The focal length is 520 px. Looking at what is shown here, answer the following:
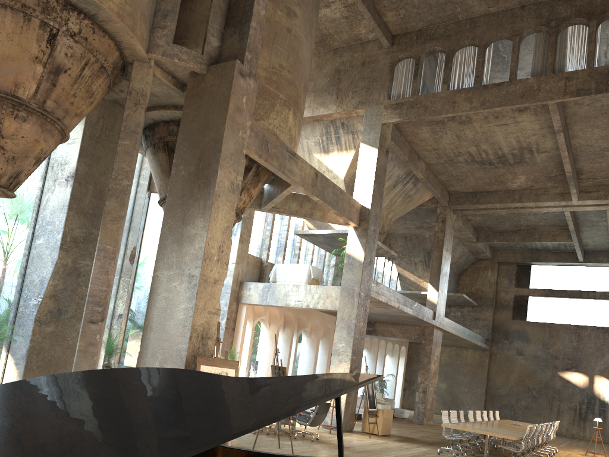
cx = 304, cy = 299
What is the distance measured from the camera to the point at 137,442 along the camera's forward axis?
1.28 m

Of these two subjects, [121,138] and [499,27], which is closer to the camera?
[121,138]

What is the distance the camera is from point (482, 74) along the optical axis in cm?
1396

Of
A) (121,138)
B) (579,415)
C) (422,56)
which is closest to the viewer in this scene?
(121,138)

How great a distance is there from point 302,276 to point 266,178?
15.9 feet

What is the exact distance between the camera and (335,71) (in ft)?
53.5

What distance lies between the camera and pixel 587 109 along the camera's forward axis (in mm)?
13869

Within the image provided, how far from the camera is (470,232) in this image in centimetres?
2483

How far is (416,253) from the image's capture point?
27.0m

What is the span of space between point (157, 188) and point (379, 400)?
38652 millimetres

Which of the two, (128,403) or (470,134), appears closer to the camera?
(128,403)

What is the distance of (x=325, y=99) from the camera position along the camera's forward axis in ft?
53.5

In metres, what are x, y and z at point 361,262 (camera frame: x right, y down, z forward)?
(1.60, -1.04, 14.59)

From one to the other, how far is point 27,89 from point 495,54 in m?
16.7

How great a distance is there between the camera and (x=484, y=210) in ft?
69.6

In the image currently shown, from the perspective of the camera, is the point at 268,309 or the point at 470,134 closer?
the point at 470,134

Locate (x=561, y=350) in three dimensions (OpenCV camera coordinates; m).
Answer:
(13.16, 2.61, 26.73)

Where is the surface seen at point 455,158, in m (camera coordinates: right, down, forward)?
(5.22, -4.85, 18.02)

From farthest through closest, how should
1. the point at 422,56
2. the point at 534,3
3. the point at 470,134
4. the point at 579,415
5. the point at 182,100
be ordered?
the point at 579,415
the point at 470,134
the point at 422,56
the point at 534,3
the point at 182,100

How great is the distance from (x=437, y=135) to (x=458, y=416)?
1709 centimetres

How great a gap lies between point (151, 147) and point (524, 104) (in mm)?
9115

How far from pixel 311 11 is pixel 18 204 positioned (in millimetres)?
36255

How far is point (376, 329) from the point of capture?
2193 centimetres
